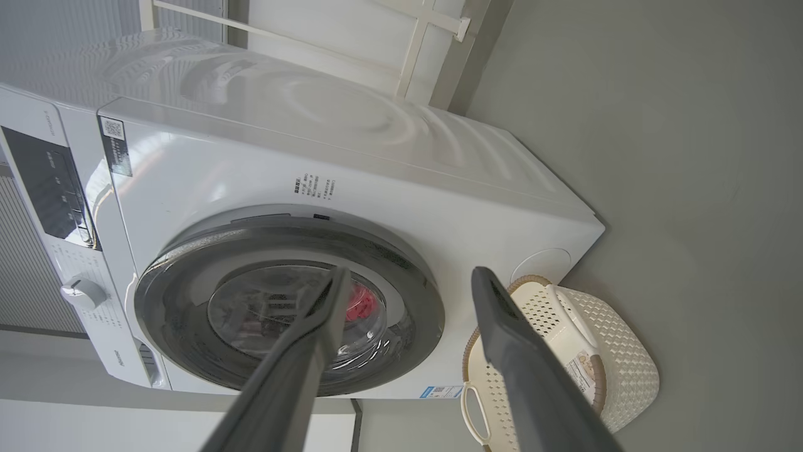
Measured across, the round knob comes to 54 millimeters.
